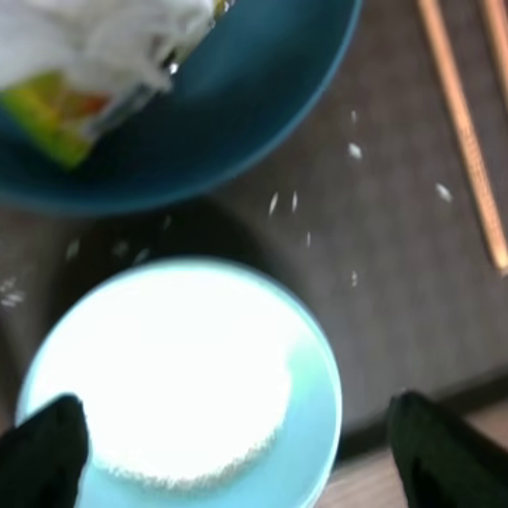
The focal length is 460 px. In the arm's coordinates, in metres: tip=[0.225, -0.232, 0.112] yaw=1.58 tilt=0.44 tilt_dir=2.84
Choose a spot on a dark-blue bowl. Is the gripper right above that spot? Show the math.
Dark-blue bowl: pixel (251, 79)
Spot straight below the gripper: (197, 320)
Offset right in the image: about 0.022 m
Offset up in the image: about 0.104 m
Image right, in the arm's axes = (cos(yaw), sin(yaw)) = (cos(1.58), sin(1.58)) = (-0.009, 1.000)
Image up, in the arm's axes = (-sin(yaw), cos(yaw)) = (-1.000, -0.009)
Move = offset right * image right + offset up * image up = 0.022 * (-0.009, 1.000) + 0.104 * (-1.000, -0.009) = (-0.104, 0.021) m
New position = tip + move = (0.225, -0.232) + (-0.104, 0.021) = (0.121, -0.211) m
Distance to move = sqrt((-0.104)^2 + 0.021^2) = 0.106 m
Lined up (within 0.02 m)? 0.106 >= 0.02, so no
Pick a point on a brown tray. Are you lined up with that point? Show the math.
Brown tray: pixel (459, 332)
Spot straight below the gripper: (197, 320)
Offset right in the image: about 0.133 m
Offset up in the image: about -0.011 m
Image right, in the arm's axes = (cos(yaw), sin(yaw)) = (cos(1.58), sin(1.58)) = (-0.009, 1.000)
Image up, in the arm's axes = (-sin(yaw), cos(yaw)) = (-1.000, -0.009)
Move = offset right * image right + offset up * image up = 0.133 * (-0.009, 1.000) + (-0.011) * (-1.000, -0.009) = (0.010, 0.133) m
New position = tip + move = (0.225, -0.232) + (0.010, 0.133) = (0.235, -0.099) m
Distance to move = sqrt(0.010^2 + 0.133^2) = 0.133 m
Lined up (within 0.02 m)? 0.133 >= 0.02, so no
